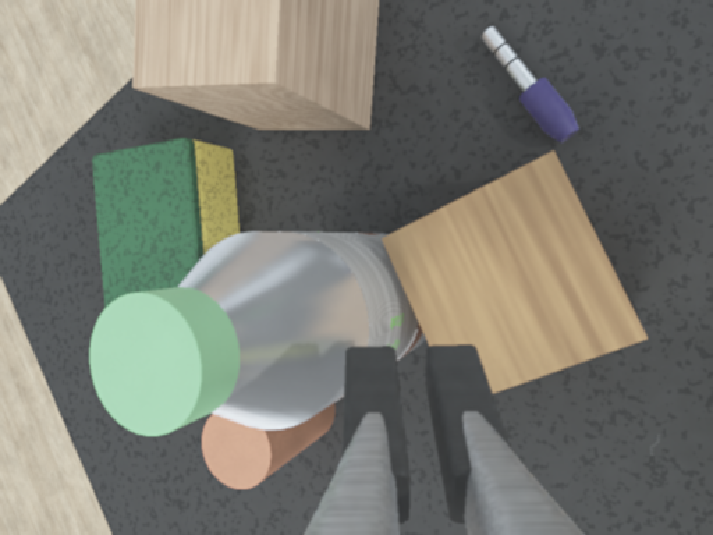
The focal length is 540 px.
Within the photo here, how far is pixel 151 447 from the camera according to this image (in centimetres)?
30.1

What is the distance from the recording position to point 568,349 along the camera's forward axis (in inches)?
6.25

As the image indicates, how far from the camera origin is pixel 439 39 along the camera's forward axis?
228 millimetres

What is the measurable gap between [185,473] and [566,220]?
0.781ft

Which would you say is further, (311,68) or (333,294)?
(311,68)

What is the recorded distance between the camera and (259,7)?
16.8cm

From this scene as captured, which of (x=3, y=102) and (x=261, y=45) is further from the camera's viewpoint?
(x=3, y=102)

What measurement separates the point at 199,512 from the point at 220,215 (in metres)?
0.160

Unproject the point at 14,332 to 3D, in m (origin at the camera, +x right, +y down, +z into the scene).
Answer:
(-0.910, 0.172, 1.447)

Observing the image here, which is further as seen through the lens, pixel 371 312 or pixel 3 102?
pixel 3 102

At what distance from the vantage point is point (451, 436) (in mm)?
91

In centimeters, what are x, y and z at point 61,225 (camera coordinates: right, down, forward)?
(-17.2, -2.5, 31.8)

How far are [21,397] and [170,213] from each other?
1.500 metres

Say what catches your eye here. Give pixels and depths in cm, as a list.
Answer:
- block (261, 59): 16.9 cm
- cylinder (256, 449): 20.5 cm
- sponge (160, 212): 24.5 cm
- cube (515, 277): 16.4 cm
- plug (535, 92): 20.3 cm
- bottle (251, 332): 12.4 cm

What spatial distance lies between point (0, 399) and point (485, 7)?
1.690 metres

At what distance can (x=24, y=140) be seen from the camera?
4.575ft

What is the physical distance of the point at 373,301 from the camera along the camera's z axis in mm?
161

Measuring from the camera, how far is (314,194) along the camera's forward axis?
0.254 m
